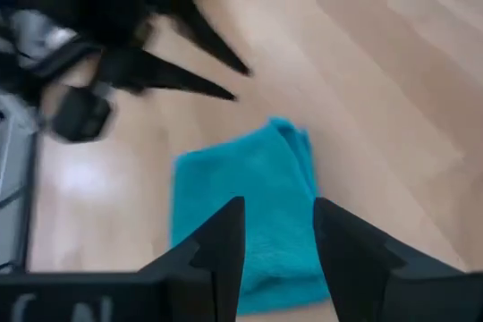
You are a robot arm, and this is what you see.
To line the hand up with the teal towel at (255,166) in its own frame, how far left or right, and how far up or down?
The gripper should go 0.015 m to the left and 0.047 m down.
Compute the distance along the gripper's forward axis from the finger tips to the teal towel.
Something like 0.163 m.
